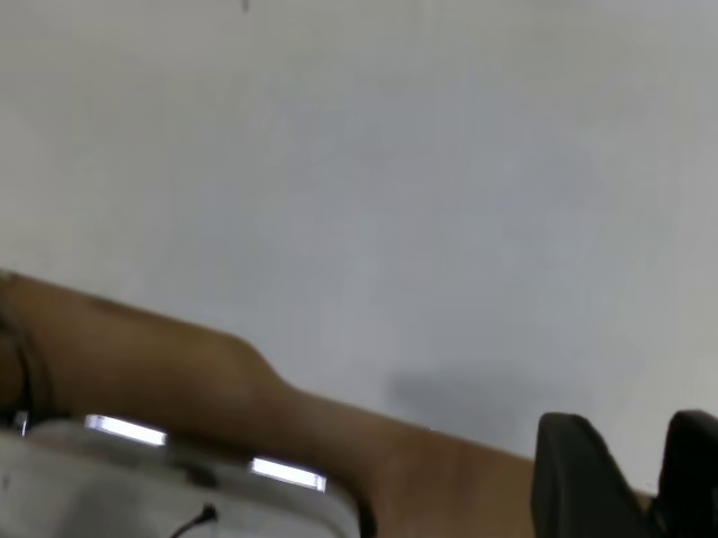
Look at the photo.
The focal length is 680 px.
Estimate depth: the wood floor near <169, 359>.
About 49.8 cm.
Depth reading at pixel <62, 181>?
About 51.2 cm.
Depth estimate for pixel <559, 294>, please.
About 50.1 cm.
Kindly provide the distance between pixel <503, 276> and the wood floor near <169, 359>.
About 25.1 cm.
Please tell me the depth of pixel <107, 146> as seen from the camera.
About 51.4 cm.
